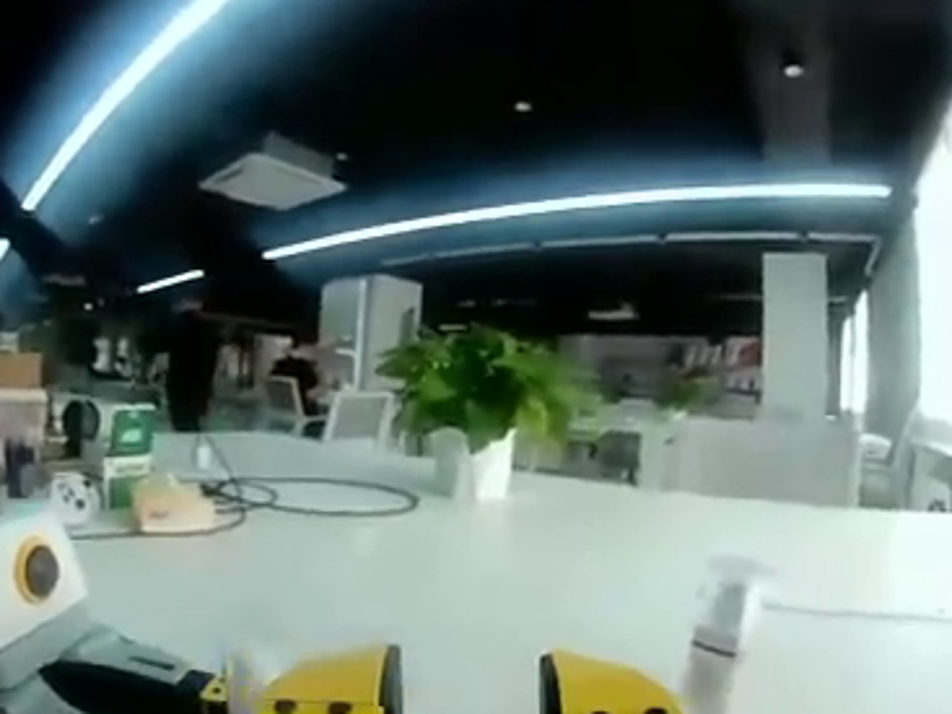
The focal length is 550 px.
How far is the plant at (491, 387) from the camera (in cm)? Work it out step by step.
Physical span ≈ 19.5 cm
Opposite edges: (484, 326), (497, 439)
Span in pixels = √((497 - 484)² + (439 - 326)²) = 114 px
Distance from the camera = focal length · physical span / span in pixels = 550 · 19.5 / 114 = 94.1 cm
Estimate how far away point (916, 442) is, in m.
1.967
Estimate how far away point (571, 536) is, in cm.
76.6
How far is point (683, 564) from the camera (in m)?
0.631
